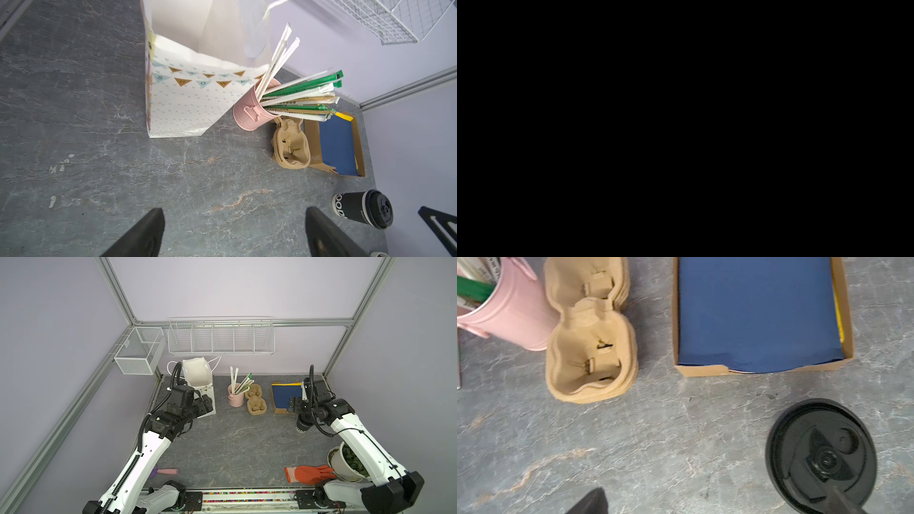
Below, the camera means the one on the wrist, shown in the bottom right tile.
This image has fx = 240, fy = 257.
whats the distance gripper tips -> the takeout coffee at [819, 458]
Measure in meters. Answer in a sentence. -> The takeout coffee at [819, 458] sits 0.13 m from the gripper's fingertips.
